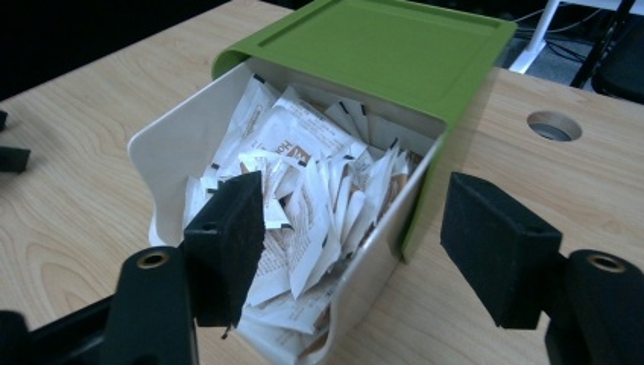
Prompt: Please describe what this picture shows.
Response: A black two-fingered gripper is held over a wooden table near an open white bin with a green lid, filled with small white paper packets.

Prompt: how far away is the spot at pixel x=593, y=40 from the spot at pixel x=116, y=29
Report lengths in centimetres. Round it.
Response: roughly 207 centimetres

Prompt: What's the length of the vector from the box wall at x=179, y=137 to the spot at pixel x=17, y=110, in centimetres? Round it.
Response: roughly 36 centimetres

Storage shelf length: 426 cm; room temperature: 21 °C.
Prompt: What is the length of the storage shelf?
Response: The storage shelf is 426 cm long.

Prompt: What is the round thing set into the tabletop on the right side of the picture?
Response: A round hole in the table

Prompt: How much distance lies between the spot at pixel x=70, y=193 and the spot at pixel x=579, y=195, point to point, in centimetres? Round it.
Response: roughly 45 centimetres

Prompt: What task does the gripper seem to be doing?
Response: Reaching toward an open bin

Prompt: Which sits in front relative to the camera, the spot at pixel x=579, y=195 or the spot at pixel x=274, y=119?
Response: the spot at pixel x=274, y=119

